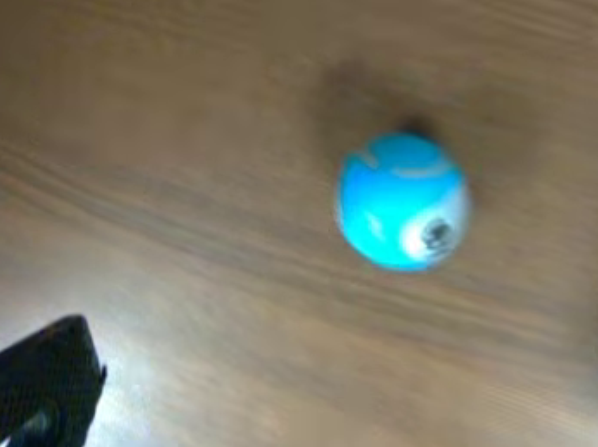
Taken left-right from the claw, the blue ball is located 13 mm to the right.
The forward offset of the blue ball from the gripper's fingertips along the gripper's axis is 130 mm.
